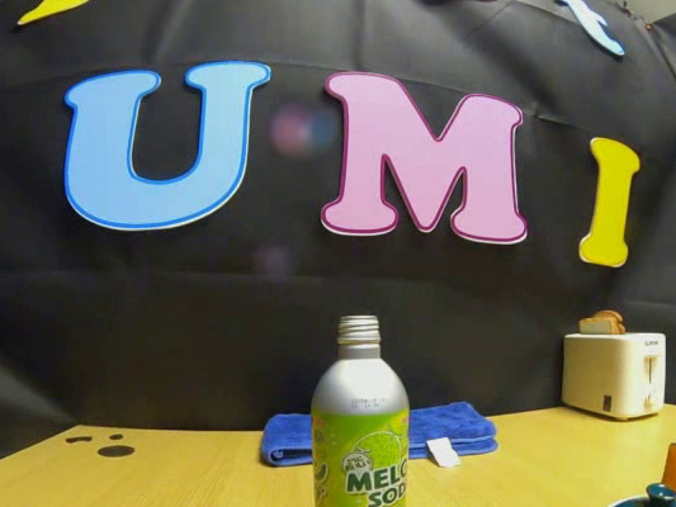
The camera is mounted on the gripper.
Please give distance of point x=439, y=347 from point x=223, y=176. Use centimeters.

46.1 cm.

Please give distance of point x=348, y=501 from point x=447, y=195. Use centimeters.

55.0 cm.

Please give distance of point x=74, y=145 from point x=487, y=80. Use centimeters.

73.8 cm.

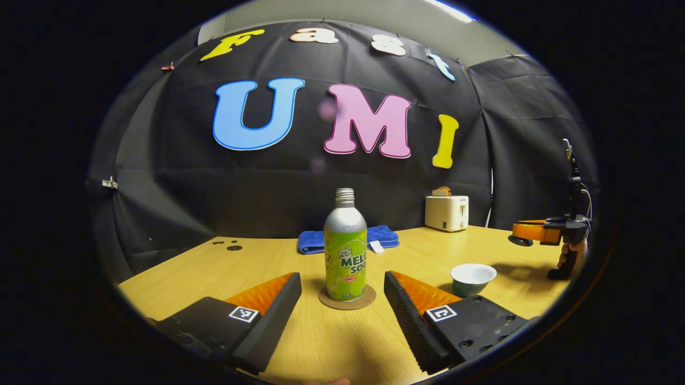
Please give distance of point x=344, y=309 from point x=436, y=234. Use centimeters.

57.1 cm.

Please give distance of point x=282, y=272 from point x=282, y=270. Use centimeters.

1.0 cm.

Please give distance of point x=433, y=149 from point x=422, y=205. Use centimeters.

29.8 cm.

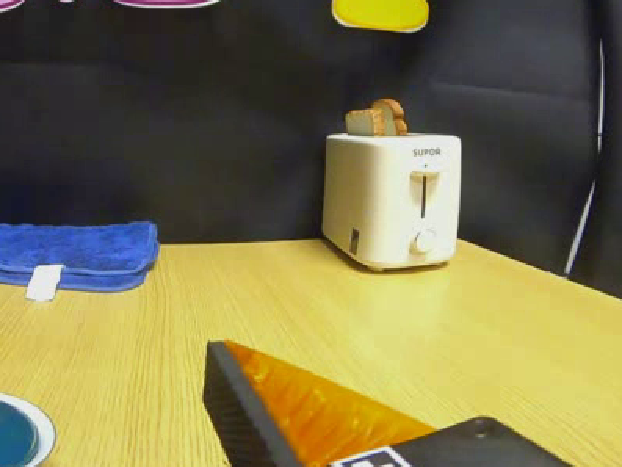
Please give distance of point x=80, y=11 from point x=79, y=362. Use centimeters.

48.2 cm.

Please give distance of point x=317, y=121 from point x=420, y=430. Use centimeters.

65.2 cm.

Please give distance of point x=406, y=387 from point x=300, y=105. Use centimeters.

48.7 cm.

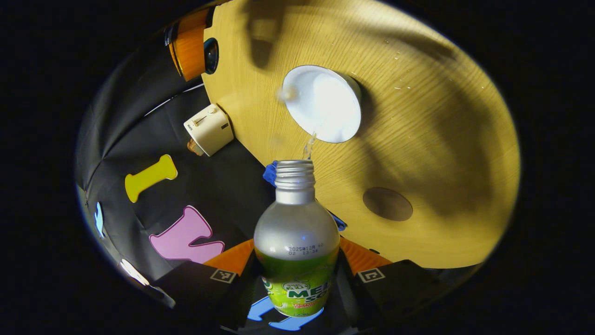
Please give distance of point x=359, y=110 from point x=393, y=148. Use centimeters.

7.9 cm.

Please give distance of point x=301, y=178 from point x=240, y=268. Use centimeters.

7.8 cm.

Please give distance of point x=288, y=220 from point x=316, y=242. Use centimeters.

2.2 cm.

